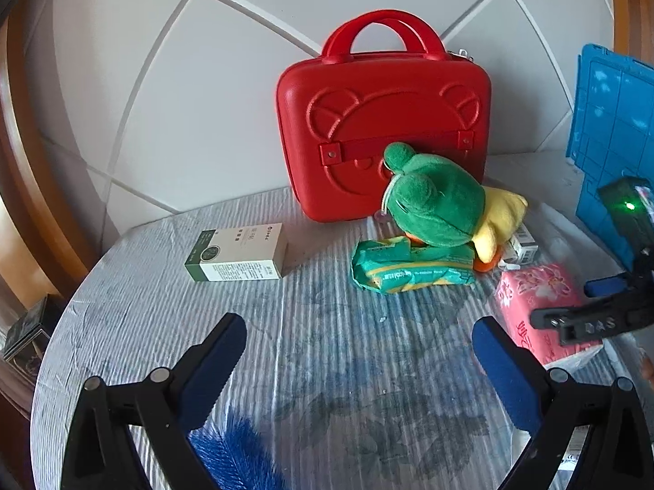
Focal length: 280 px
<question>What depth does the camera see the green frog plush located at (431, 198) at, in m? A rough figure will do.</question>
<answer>About 0.25m from the camera.</answer>
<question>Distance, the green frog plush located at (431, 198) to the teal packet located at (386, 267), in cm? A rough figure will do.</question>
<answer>The distance is about 9cm.</answer>
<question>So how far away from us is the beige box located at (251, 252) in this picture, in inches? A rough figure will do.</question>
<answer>Around 13in.</answer>
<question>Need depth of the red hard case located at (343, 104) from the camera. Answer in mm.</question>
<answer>Approximately 292mm.</answer>
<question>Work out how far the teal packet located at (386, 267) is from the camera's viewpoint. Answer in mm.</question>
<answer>The camera is 291mm from the teal packet located at (386, 267).</answer>
